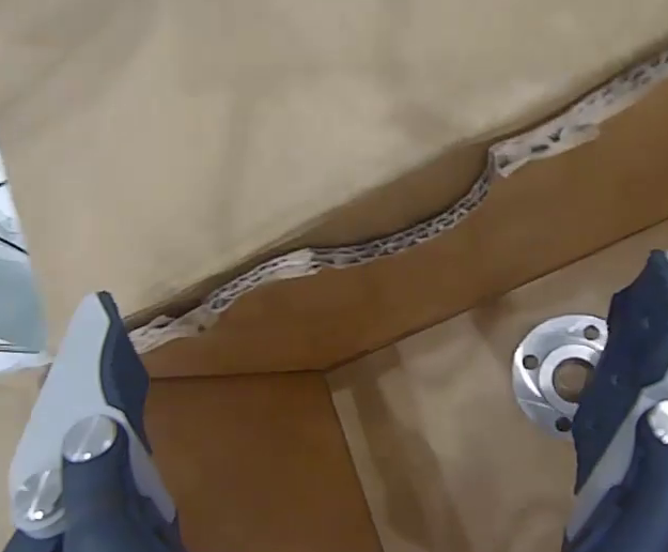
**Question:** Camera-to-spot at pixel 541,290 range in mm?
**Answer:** 236 millimetres.

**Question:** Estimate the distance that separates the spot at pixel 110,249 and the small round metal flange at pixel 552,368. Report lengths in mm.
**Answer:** 177 millimetres.

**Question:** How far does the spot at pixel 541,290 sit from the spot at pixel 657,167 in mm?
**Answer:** 101 millimetres.

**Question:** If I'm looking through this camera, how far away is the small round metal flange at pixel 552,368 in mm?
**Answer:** 216 millimetres.

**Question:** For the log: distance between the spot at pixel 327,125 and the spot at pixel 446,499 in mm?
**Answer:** 197 millimetres.

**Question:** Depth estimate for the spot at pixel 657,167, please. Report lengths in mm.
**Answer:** 144 millimetres.

